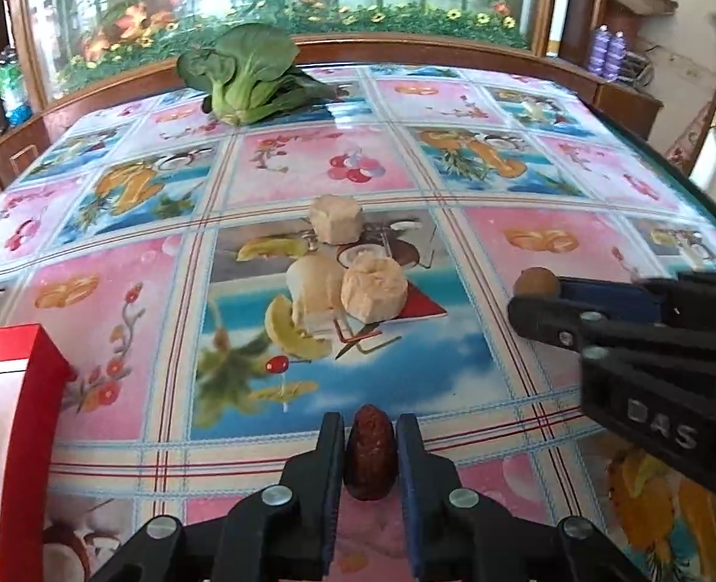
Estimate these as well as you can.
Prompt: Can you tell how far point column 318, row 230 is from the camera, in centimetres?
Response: Somewhere near 18.7 cm.

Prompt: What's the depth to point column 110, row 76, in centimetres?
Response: That's 87.3 cm.

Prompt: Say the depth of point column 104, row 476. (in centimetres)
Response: Looks like 10.4 cm.

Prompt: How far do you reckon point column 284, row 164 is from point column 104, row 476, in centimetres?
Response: Roughly 22.6 cm.

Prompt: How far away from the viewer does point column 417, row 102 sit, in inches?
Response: 14.8 in, roughly.

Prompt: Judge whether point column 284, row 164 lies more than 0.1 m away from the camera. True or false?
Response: True

